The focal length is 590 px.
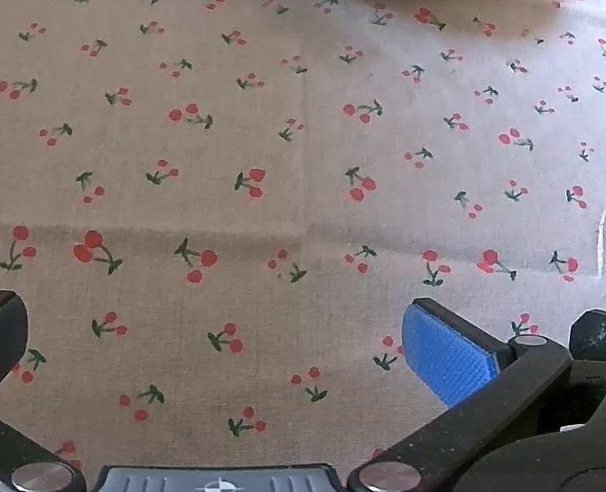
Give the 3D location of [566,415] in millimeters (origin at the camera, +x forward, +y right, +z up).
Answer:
(92, 46, -30)

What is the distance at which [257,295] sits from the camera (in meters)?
0.216

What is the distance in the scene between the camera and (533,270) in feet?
0.800

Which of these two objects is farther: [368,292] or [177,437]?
[368,292]

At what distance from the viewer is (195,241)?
22.0 centimetres

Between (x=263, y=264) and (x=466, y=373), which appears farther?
(x=263, y=264)

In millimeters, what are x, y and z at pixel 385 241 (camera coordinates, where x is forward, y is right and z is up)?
(237, 33, 1)

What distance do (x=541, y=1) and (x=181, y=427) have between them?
0.336m

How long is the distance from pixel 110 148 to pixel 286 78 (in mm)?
91

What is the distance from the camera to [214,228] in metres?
0.225

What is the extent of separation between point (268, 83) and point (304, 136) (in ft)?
0.112

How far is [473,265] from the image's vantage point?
240 mm

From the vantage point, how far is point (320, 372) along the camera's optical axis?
0.206m

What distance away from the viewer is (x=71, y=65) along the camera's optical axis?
0.814 ft

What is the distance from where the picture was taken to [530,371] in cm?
8.9

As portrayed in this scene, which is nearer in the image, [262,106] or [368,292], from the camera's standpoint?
[368,292]

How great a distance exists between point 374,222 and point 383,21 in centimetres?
13.1

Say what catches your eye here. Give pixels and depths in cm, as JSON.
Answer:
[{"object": "cherry-print cloth", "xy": [191, 106], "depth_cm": 25.2}]
